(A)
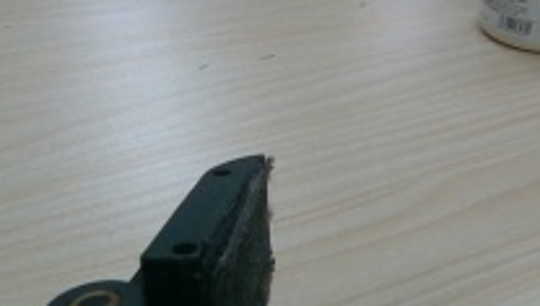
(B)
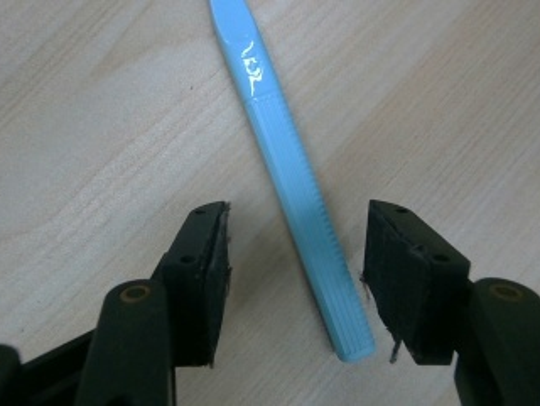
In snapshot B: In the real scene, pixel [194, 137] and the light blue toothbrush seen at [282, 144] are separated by 2.7 centimetres, point to point.
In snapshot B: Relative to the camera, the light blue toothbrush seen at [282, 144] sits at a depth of 10.7 centimetres.
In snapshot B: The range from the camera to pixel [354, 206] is 11.7 centimetres.
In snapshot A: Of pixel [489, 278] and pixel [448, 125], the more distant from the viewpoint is pixel [448, 125].
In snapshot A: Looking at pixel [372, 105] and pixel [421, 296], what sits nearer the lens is pixel [421, 296].
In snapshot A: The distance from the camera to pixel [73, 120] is 24.2 centimetres.
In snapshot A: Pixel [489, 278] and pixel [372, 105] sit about 10.4 centimetres from each other.
